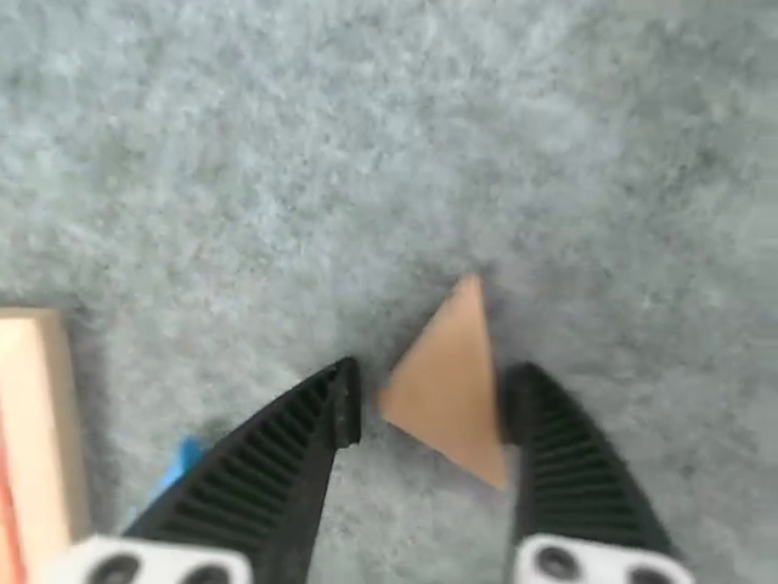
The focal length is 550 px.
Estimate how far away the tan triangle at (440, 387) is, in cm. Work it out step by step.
Physical size ≈ 2.9 cm
Edges: (378, 395), (494, 381)
Apparent size = √((494 − 378)² + (395 − 381)²) = 117 px
Distance from the camera = focal length × physical size / apparent size = 550 × 2.9 / 117 = 13.6 cm
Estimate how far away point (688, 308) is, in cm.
14.1
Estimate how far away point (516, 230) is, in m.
0.138
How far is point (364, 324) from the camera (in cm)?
14.3
